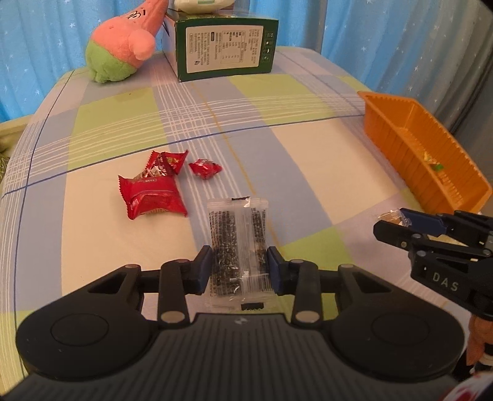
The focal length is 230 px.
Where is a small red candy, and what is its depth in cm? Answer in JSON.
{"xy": [204, 169], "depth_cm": 24.9}
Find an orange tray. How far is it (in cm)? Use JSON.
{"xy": [397, 114], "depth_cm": 37.9}
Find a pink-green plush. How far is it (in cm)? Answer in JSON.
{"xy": [119, 46], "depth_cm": 32.9}
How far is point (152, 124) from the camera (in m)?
0.313
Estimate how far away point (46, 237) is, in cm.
19.0
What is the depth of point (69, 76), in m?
0.431
